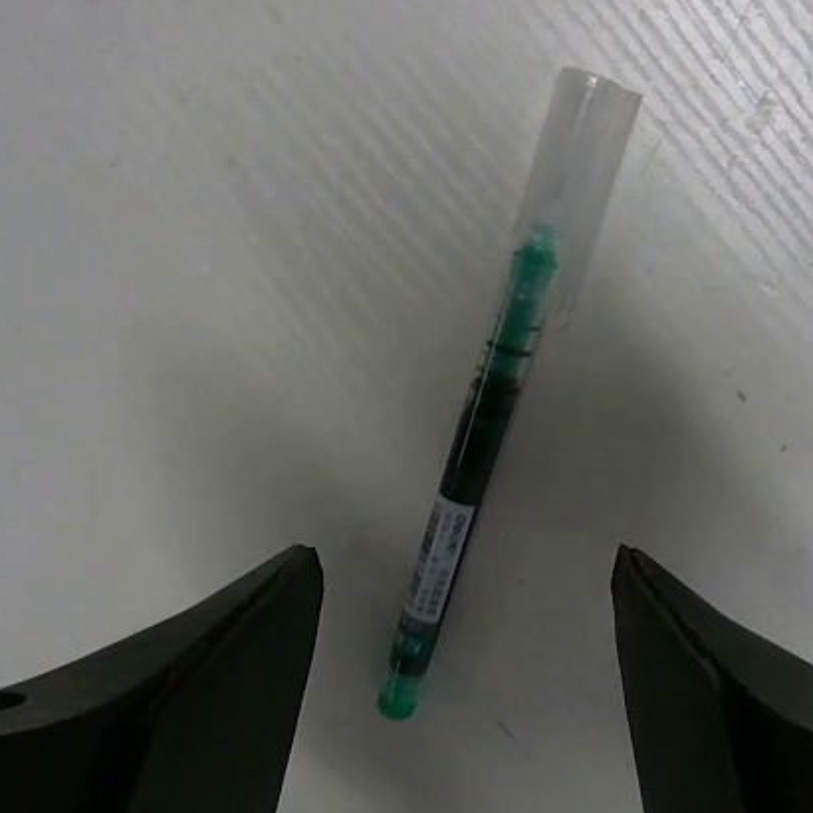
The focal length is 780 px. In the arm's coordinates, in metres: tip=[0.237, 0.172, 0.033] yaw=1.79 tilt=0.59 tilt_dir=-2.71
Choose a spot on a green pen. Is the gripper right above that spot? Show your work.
Green pen: at (591, 112)
Where the gripper would land: (481, 529)
Error right in the image: about 0.020 m
Error up in the image: about 0.082 m
Image right, in the arm's axes = (cos(yaw), sin(yaw)) = (cos(1.79), sin(1.79)) = (-0.217, 0.976)
Image up, in the arm's axes = (-sin(yaw), cos(yaw)) = (-0.976, -0.217)
Move = error right * image right + error up * image up = 0.020 * (-0.217, 0.976) + 0.082 * (-0.976, -0.217) = (-0.084, 0.002) m
Goal = tip + move = (0.237, 0.172) + (-0.084, 0.002) = (0.153, 0.174) m
Distance to move = sqrt((-0.084)^2 + 0.002^2) = 0.084 m
Lined up (within 0.02 m)? 0.084 >= 0.02, so no
